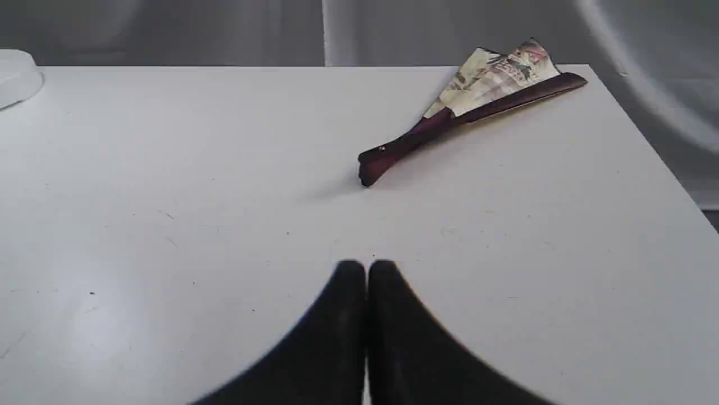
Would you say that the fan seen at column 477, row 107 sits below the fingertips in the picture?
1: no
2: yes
1
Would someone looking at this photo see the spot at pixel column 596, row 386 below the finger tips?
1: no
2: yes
2
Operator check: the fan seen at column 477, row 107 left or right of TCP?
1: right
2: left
1
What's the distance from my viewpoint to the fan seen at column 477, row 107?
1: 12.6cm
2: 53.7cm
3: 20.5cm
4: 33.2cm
2
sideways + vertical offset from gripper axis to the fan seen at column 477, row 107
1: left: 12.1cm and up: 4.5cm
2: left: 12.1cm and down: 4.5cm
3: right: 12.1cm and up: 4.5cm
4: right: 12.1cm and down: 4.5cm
4
